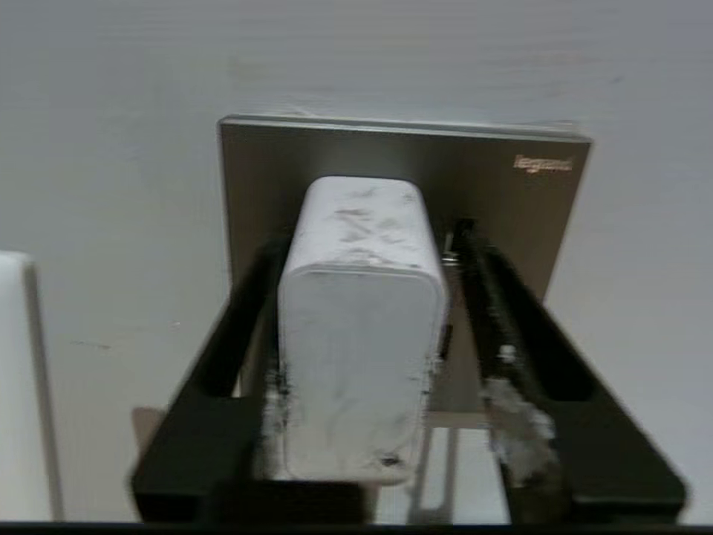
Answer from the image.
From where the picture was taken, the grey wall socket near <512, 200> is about twelve centimetres away.
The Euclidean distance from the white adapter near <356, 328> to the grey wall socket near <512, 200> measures six centimetres.
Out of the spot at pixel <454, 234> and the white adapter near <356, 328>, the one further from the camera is the spot at pixel <454, 234>.
